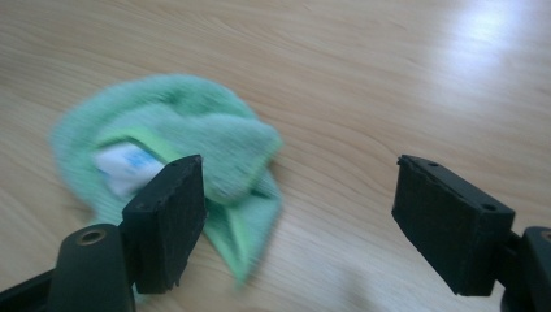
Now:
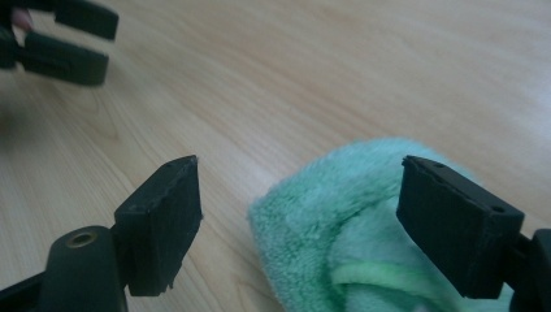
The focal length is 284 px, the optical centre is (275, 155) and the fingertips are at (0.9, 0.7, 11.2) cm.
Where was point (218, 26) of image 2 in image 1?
[63, 32]
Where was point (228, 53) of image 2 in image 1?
[70, 52]
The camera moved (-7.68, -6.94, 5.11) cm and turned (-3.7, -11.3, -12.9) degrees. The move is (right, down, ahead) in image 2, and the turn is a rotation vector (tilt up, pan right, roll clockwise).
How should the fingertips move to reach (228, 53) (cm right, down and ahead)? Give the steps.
Match in image 1: (70, 52)
Lens distortion: small
With the camera's turn undone = (70, 52) rotated by (3.7, 11.3, 12.9) degrees = (167, 8)
Parallax in x = 167 − 228 = -61 px
Pixels from centre = 167 − 275 = -108 px
Depth = (focal length × move right − pixels from centre × move ahead) / parallax = (284 × (-7.68) − (-108) × 5.11) / (-61) = (-2181.12 − (-551.88)) / (-61) = -1629.24 / (-61) = 26.7 cm
Right of the camera = (x − centre x) × depth / focal length = (228 − 275) × 26.7 / 284 = -4.4 cm
Down from the camera = (y − centre y) × depth / focal length = (53 − 155) × 26.7 / 284 = -9.6 cm
Offset = (right, down, depth) − fingertips = (-4.4, -9.6, 26.7) − (0.9, 0.7, 11.2) = (-5.3, -10.3, 15.5) cm
Would the fingertips close on that exact spot? no
